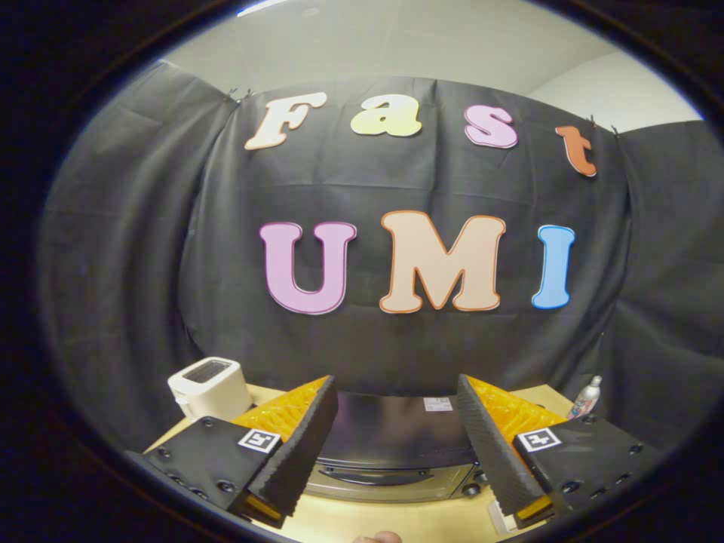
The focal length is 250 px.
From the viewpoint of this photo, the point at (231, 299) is 71.9 centimetres away.
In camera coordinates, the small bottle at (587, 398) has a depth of 34.1 centimetres.
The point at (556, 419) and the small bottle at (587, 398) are 63.1 centimetres apart.
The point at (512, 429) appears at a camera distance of 6.4 centimetres.
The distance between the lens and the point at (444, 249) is 65.1 centimetres.
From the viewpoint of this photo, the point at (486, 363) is 65.7 centimetres away.
